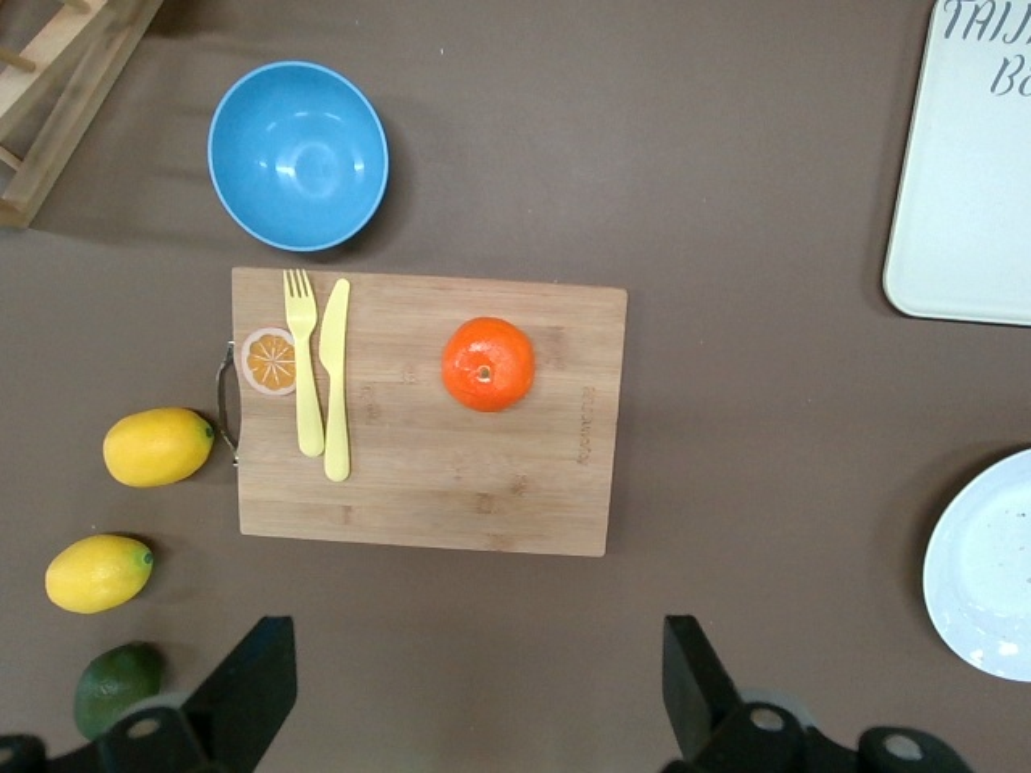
Based on real dimensions, which is larger, the blue bowl @ (298, 160) or the orange @ (488, 366)?
[1] the blue bowl [2] the orange
Answer: 1
The orange @ (488, 366) doesn't move. Which direction in the frame, up or down, does the blue bowl @ (298, 160) have to travel to reach it?
[1] down [2] up
Answer: 1
Direction check: does moving the blue bowl @ (298, 160) to the plate @ (978, 551) mean going left or right in the image?
[1] right [2] left
Answer: 1
